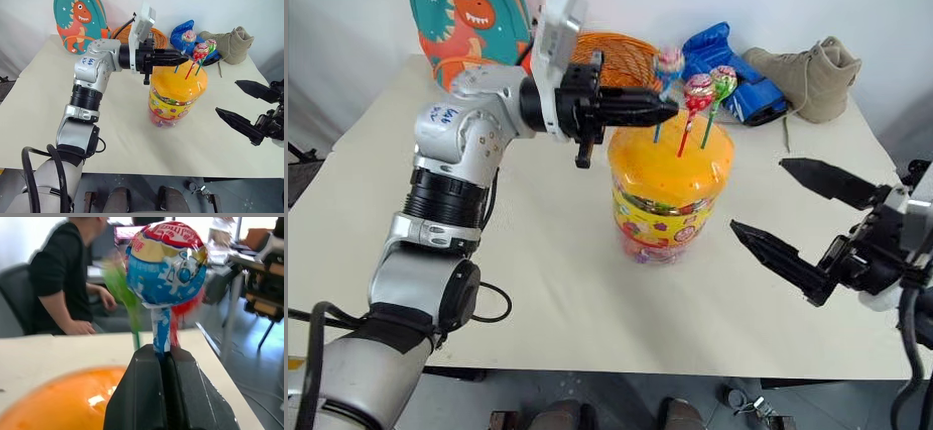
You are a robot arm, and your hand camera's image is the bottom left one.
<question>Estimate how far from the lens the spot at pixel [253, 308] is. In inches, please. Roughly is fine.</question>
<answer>10in</answer>
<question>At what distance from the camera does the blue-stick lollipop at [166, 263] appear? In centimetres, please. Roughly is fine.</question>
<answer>9cm</answer>
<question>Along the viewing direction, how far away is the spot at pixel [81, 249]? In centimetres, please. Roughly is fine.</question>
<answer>109cm</answer>
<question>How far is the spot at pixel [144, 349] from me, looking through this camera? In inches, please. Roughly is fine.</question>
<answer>4in</answer>
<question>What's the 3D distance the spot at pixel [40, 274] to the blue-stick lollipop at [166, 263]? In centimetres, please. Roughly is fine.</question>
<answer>93cm</answer>
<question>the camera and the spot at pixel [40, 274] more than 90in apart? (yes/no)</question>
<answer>no</answer>
